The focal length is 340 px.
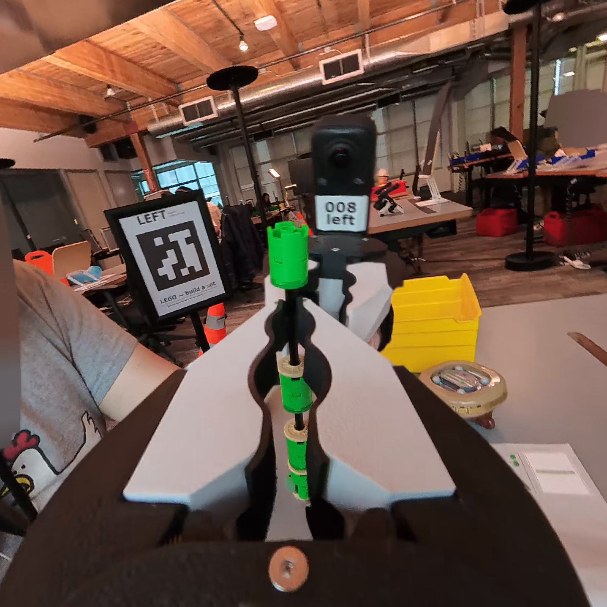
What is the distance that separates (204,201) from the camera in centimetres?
92.8

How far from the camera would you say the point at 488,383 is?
416 millimetres

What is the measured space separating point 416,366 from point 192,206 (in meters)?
0.695

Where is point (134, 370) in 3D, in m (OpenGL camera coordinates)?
(-0.216, -0.088, -0.424)

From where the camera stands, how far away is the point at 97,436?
0.406 m

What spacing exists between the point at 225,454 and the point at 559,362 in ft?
1.991

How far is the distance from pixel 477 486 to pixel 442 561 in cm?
2.0

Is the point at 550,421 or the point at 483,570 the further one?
the point at 550,421

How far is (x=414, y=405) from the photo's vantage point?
0.270ft

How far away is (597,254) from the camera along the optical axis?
303.3 centimetres

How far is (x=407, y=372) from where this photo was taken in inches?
3.67

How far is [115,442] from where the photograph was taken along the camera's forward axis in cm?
7.1

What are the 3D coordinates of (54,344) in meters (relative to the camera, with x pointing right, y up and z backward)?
(-0.287, -0.050, -0.382)

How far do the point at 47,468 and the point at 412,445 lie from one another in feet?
1.384

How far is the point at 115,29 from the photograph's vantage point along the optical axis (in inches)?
186.58

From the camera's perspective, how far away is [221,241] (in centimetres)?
347.5

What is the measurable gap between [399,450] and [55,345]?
43.9 cm

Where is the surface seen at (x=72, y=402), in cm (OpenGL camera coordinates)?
(-27.1, -11.8, -38.3)

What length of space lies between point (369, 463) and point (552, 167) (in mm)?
4070
